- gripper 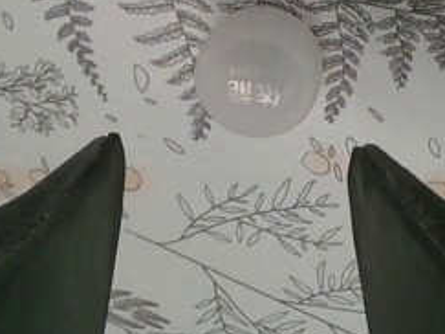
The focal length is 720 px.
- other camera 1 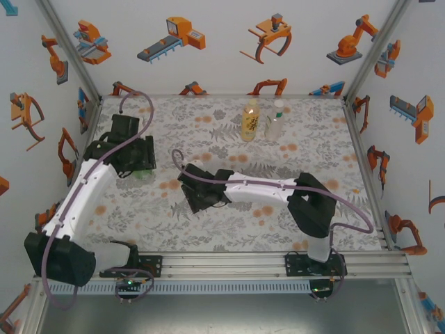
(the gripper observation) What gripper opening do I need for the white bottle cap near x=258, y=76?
The physical width of the white bottle cap near x=258, y=76 comes out to 3.4 centimeters.
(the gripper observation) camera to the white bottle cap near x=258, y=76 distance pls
The distance between the lens and the white bottle cap near x=258, y=76 is 19.3 centimeters.
